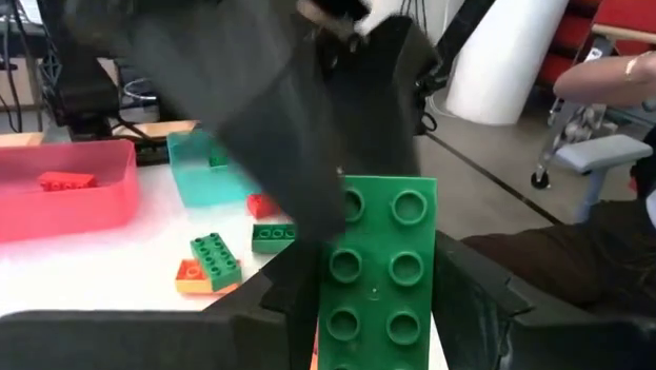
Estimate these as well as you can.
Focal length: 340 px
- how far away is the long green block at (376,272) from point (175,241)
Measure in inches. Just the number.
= 15.7
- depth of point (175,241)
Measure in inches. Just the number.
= 16.9
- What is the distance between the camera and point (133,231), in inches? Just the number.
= 17.2
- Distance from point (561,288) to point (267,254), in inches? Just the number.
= 23.8
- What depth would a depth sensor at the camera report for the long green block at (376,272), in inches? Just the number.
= 3.6
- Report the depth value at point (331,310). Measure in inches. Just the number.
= 3.6
